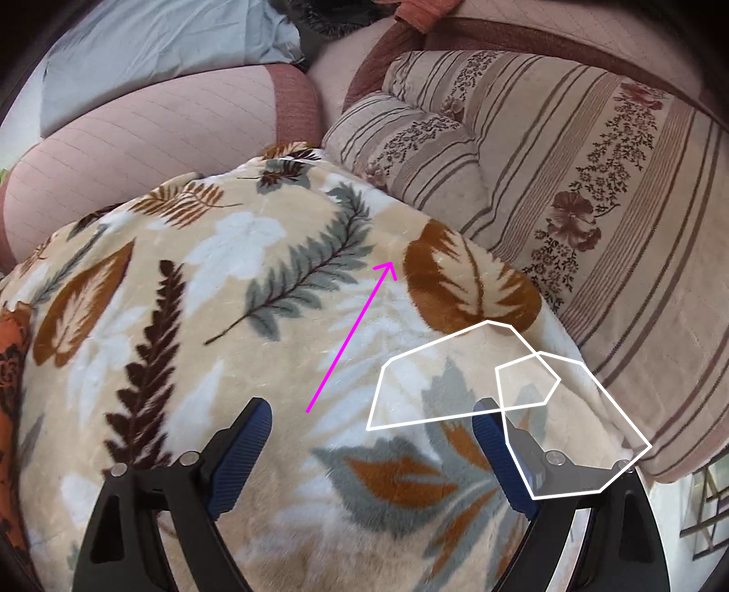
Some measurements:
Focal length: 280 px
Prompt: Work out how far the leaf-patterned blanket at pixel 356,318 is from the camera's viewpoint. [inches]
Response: 8.2 in

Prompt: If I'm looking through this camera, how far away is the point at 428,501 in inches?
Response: 5.0 in

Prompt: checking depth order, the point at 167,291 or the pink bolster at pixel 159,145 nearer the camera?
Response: The point at 167,291

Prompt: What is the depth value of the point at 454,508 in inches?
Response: 4.9 in

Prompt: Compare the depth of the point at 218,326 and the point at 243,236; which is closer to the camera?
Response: The point at 218,326

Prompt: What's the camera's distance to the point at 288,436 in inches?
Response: 5.7 in

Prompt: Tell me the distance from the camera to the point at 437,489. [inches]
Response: 5.2 in

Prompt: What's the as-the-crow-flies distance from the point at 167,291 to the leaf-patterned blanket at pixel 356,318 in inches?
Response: 6.7 in

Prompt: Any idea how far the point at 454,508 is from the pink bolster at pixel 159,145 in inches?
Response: 24.1 in

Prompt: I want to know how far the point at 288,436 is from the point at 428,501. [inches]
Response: 3.4 in

